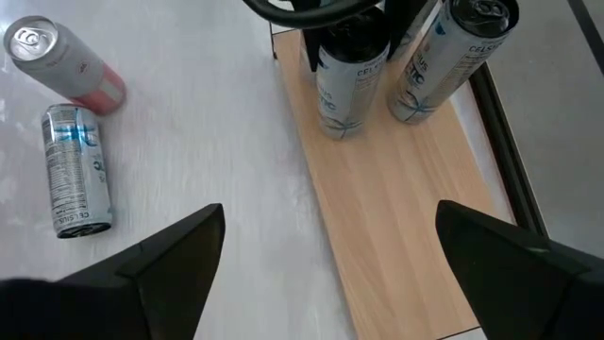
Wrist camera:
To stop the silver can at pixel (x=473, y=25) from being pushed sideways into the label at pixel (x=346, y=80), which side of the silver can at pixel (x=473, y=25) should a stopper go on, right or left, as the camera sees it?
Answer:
left
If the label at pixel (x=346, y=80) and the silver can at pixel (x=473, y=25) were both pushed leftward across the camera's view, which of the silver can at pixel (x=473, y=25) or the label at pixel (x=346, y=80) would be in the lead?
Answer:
the label
